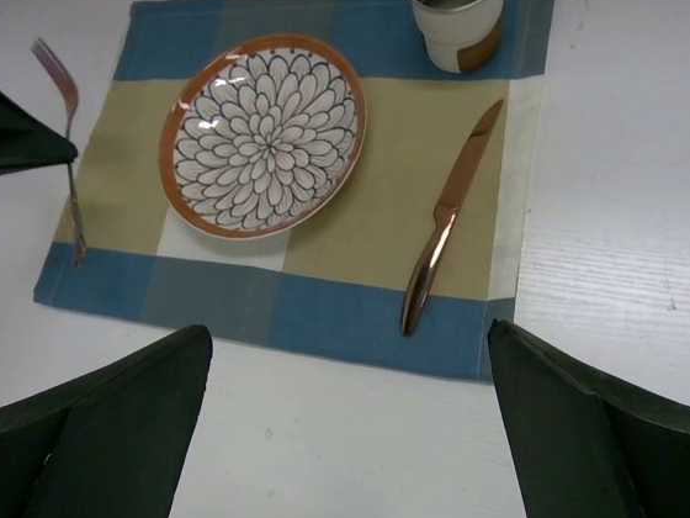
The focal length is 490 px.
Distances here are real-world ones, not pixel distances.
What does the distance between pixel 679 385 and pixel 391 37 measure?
37.9cm

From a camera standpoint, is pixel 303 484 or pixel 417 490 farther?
pixel 303 484

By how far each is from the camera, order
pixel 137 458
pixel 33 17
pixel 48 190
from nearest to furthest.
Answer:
1. pixel 137 458
2. pixel 48 190
3. pixel 33 17

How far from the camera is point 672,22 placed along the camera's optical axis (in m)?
0.388

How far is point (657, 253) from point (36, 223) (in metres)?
0.603

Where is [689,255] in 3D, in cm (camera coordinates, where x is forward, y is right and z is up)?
(33.8, 24.9, 0.2)

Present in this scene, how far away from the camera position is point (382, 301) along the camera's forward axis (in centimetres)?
39.6

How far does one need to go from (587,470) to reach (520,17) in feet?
1.452

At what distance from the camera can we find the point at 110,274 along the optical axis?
490 mm

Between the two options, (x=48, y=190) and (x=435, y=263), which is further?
(x=48, y=190)

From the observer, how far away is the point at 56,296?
19.88 inches

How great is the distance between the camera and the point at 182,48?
54.6 centimetres

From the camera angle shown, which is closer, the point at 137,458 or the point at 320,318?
the point at 137,458

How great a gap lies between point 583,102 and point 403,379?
268 millimetres

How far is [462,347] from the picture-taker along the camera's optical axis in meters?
0.367

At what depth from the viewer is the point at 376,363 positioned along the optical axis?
0.385 metres

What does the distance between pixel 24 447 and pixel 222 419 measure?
367 mm

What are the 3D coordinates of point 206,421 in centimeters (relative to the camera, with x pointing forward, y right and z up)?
(42.0, -11.9, -14.0)

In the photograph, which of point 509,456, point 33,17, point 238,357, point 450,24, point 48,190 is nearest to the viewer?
point 509,456

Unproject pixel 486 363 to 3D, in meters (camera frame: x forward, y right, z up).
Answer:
(0.357, 0.105, -0.078)

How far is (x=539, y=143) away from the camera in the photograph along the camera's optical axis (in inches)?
15.49

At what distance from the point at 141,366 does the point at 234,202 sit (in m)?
0.365

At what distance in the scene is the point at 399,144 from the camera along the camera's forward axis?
430 mm
